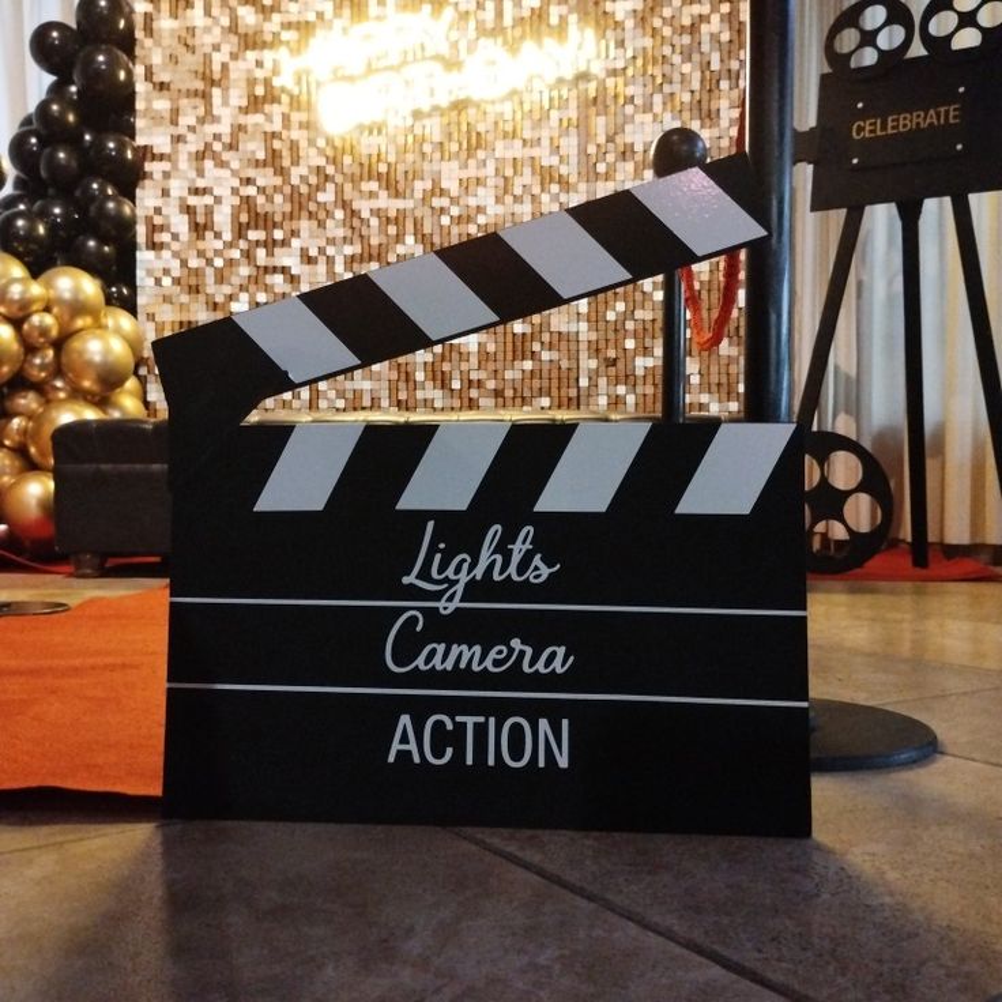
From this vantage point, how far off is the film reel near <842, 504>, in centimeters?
404.3

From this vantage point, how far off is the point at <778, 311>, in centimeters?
238.9

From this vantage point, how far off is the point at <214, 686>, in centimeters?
216.0

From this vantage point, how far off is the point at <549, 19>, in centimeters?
599.8

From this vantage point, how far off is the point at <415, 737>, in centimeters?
215.3

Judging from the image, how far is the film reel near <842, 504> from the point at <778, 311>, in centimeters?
172.2

